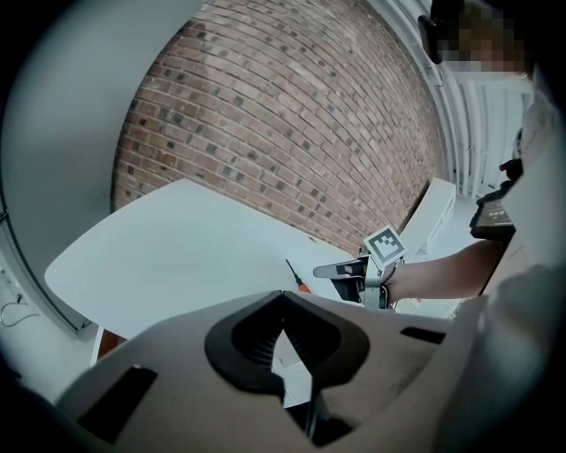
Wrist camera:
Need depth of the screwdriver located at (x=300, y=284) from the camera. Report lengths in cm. 32.6 cm
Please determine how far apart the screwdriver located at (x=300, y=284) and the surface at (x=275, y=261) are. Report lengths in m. 0.104 m
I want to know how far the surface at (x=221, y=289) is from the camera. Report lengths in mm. 217 mm
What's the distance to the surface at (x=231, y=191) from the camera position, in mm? 609 mm
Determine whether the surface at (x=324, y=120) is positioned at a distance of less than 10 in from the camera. no
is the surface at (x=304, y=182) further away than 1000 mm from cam no
